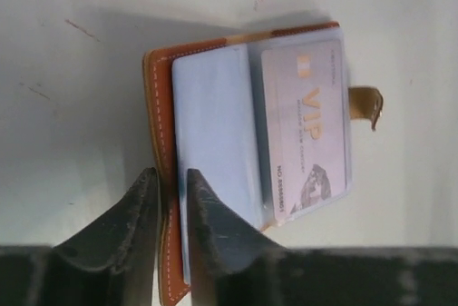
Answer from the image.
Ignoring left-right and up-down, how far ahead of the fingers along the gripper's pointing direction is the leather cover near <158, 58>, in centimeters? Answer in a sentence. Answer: The forward offset of the leather cover near <158, 58> from the gripper's fingertips along the approach axis is 3.0 cm.
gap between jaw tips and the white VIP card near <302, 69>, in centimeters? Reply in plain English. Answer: Straight-line range from the fingertips to the white VIP card near <302, 69>: 9.3 cm.
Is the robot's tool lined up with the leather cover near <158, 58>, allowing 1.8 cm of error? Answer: no
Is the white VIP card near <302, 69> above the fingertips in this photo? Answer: Yes.
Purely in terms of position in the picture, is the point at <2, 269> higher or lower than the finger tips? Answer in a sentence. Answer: The point at <2, 269> is lower in the picture.
